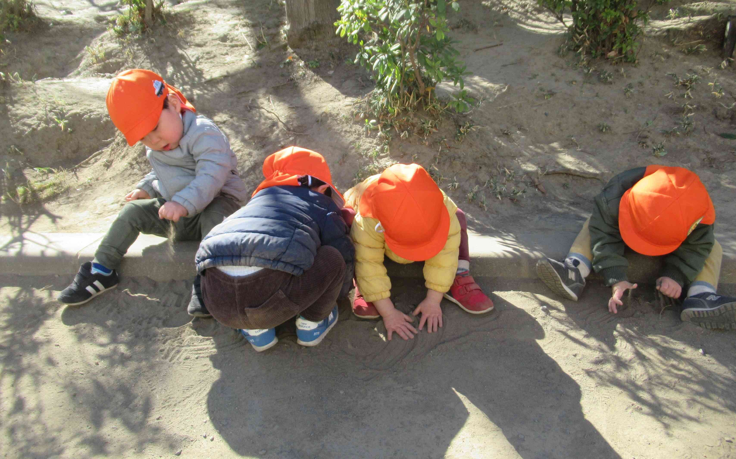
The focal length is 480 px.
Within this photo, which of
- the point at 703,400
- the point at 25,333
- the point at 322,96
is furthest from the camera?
the point at 322,96

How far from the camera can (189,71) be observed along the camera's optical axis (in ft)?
15.1

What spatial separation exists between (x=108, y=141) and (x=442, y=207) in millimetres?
3285

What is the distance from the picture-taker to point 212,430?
201 cm

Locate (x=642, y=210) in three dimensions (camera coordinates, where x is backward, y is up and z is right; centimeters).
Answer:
(-240, 9, 137)

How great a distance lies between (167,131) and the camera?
261cm

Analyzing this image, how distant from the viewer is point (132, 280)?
2.86 meters

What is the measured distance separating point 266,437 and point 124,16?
4.89 meters

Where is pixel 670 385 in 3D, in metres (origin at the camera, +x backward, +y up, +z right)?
(-2.13, -0.69, 1.34)

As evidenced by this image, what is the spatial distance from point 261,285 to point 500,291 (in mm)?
1451

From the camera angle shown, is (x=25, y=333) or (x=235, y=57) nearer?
(x=25, y=333)

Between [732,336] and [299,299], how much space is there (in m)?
2.13

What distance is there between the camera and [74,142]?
4.20 metres

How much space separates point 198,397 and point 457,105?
2551 millimetres

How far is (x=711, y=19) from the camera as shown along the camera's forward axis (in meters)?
4.38

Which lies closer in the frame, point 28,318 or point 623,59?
point 28,318

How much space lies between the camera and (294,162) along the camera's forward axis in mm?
2486

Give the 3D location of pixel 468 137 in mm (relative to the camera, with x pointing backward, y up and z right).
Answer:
(-3715, 707, 774)

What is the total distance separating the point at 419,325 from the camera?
2467 mm

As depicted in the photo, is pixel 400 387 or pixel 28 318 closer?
pixel 400 387

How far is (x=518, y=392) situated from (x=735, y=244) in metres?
1.68

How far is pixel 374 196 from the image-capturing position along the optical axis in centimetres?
227

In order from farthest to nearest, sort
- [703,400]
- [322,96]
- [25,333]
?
[322,96], [25,333], [703,400]
